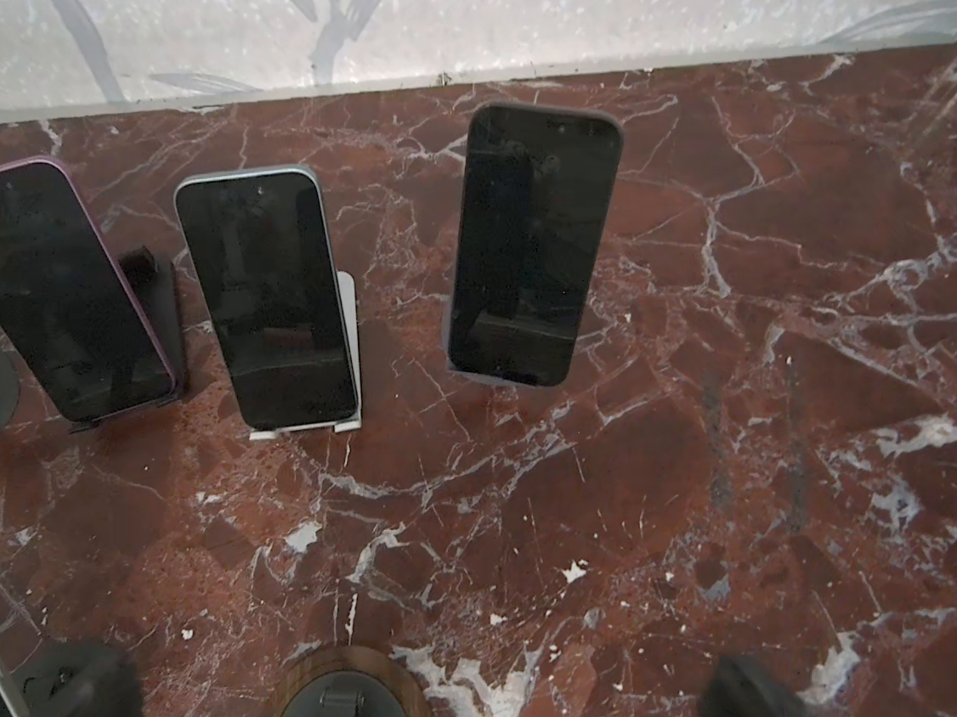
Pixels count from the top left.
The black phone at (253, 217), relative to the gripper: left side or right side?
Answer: Left.
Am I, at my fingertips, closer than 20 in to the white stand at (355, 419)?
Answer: Yes.
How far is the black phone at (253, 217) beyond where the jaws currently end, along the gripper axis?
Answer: 8.6 in.
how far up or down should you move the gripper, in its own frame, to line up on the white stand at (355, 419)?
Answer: Down: 4.2 in.
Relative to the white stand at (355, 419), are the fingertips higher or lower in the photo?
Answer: Lower.
